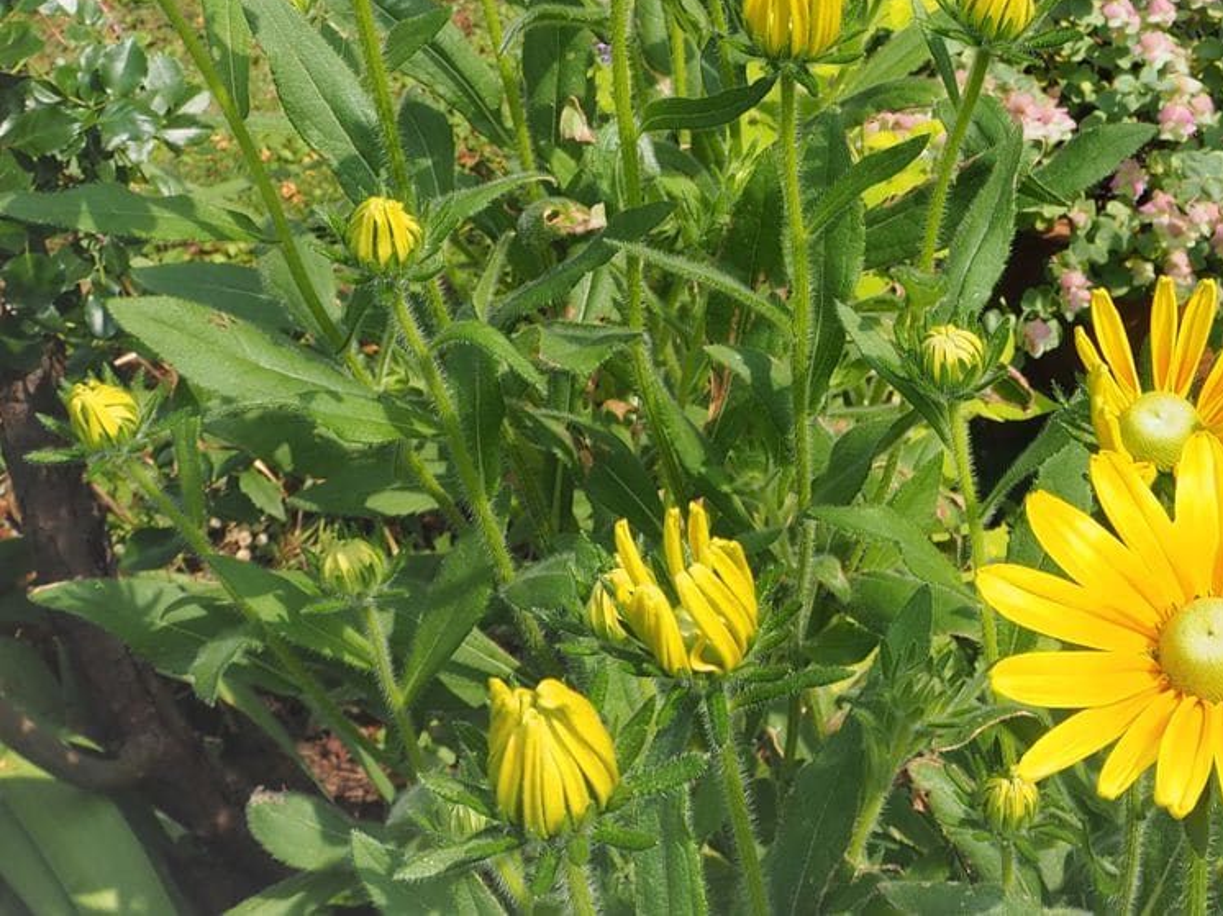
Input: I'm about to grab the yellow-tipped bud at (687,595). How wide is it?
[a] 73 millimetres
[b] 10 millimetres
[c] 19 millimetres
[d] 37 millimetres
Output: d
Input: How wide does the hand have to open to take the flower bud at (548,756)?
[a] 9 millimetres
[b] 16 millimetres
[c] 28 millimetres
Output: c
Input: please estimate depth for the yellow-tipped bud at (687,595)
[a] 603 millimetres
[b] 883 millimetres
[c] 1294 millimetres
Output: a
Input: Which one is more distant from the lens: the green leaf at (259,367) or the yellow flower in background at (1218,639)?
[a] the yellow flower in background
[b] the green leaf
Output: b
